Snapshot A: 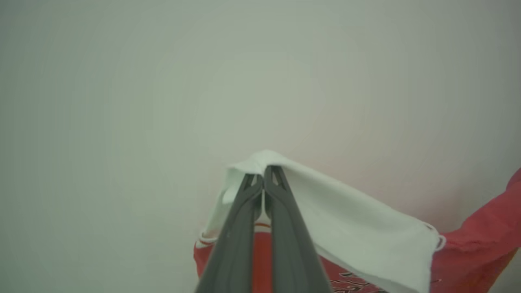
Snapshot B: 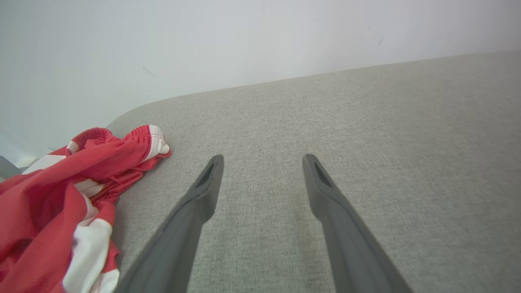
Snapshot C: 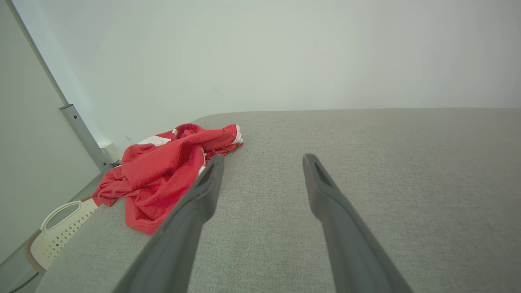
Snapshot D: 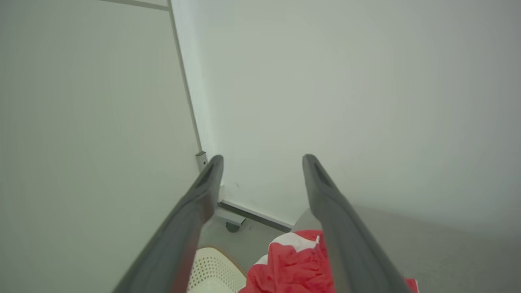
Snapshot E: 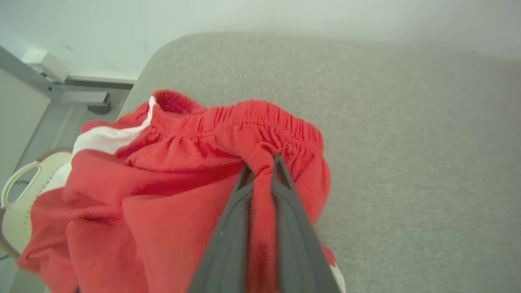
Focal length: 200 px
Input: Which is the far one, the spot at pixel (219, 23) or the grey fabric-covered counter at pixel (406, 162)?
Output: The spot at pixel (219, 23).
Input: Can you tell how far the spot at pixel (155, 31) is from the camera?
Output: 0.408 meters.
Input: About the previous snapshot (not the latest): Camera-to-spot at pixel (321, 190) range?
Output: 0.085 meters.
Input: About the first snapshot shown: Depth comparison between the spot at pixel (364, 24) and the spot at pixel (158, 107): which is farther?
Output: The spot at pixel (364, 24).
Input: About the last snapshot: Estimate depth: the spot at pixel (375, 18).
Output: 0.341 meters.
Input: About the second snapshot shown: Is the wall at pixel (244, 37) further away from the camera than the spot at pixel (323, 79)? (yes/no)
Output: Yes.
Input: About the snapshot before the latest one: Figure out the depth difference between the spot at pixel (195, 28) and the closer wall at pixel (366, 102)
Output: 0.183 meters.
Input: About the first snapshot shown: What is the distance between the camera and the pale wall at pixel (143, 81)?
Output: 0.199 meters.
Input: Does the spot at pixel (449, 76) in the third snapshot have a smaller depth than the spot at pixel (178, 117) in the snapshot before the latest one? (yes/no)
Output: Yes.
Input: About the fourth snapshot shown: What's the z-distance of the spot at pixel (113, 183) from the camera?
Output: 0.566 meters.
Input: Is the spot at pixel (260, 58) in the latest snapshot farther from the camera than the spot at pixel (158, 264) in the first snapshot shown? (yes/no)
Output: Yes.
